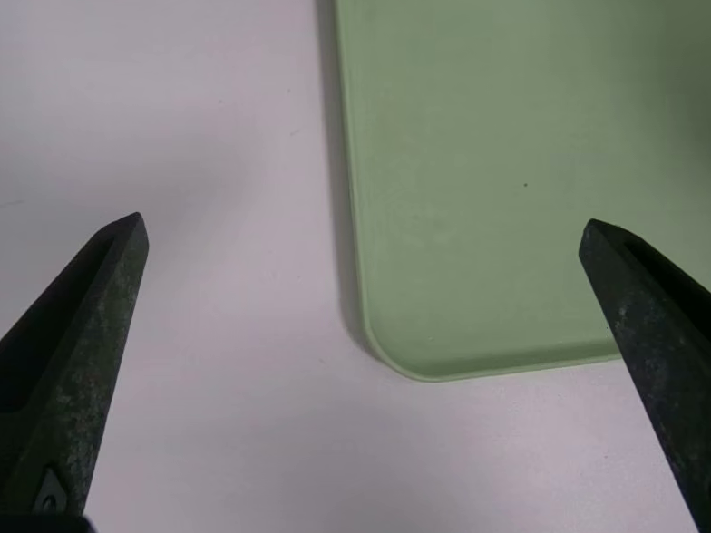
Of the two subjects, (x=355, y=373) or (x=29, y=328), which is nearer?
(x=29, y=328)

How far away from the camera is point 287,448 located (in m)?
0.265

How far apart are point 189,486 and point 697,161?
294 millimetres

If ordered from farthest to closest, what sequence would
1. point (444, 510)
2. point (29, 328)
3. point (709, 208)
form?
point (709, 208) > point (444, 510) > point (29, 328)

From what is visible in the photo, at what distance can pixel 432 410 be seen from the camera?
279 millimetres

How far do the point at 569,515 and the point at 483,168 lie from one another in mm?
173

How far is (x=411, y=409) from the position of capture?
277 mm

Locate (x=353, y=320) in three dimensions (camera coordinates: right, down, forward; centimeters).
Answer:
(-0.2, 2.5, 27.2)

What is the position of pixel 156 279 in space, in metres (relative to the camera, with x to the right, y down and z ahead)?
(-0.088, 0.006, 0.254)

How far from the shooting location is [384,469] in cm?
27.4

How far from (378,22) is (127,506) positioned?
0.811 ft

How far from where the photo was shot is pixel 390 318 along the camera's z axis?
0.273 m

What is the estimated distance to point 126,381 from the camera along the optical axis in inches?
9.89

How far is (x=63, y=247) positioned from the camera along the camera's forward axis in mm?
246

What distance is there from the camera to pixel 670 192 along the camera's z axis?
0.303 meters

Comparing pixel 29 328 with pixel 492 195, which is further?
pixel 492 195

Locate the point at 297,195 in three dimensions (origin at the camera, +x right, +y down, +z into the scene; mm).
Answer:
(-27, -33, 267)

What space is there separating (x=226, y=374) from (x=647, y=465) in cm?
21.2

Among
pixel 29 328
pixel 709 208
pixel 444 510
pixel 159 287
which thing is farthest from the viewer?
pixel 709 208

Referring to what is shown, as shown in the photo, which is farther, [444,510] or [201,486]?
[444,510]

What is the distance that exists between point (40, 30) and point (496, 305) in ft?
0.795

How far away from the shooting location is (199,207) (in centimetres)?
25.8

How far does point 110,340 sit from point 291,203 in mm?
177
